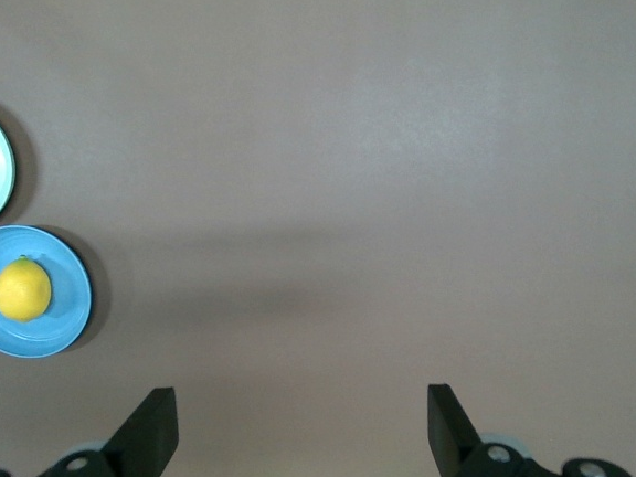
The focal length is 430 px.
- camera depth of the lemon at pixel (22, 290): 58.7 centimetres.
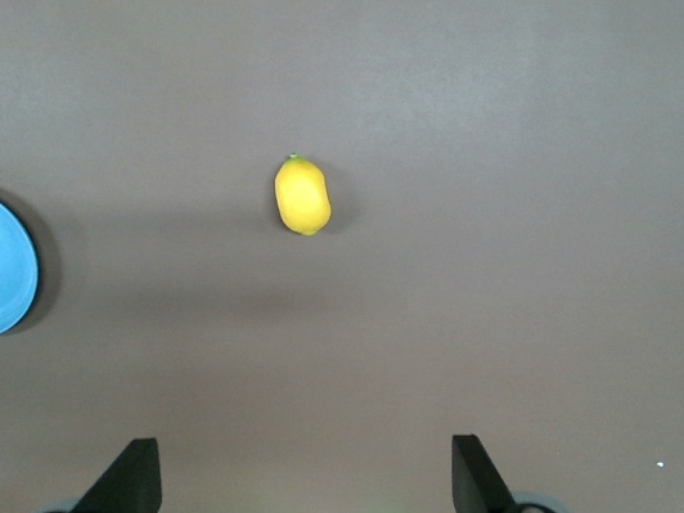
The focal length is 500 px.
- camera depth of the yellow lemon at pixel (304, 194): 53.6 centimetres.
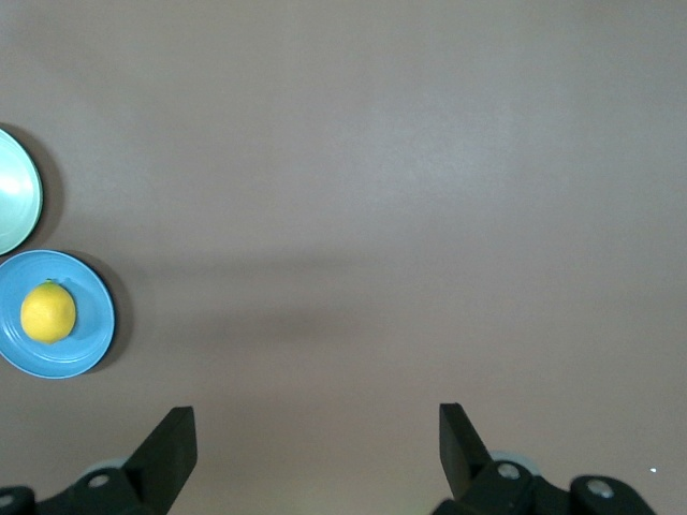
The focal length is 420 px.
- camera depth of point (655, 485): 63.7 centimetres.
